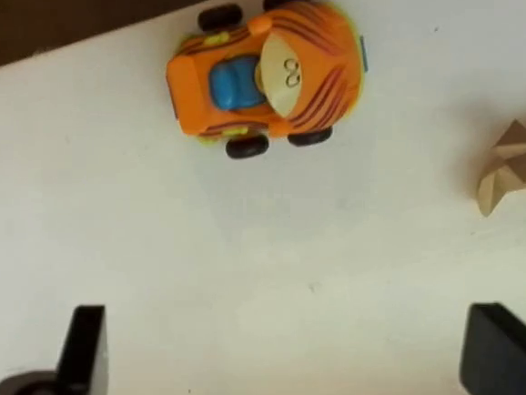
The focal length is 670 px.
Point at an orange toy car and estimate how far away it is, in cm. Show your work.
Pixel: (266, 74)
Edge pixels: (173, 100), (363, 48)
Apparent size = √((363 − 173)² + (100 − 48)²) = 197 px
Physical size ≈ 12.0 cm
Distance from the camera = focal length × physical size ÷ apparent size = 670 × 12.0 ÷ 197 = 40.8 cm
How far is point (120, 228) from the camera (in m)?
0.50
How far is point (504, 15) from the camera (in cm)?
40.2
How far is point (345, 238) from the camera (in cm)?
46.8
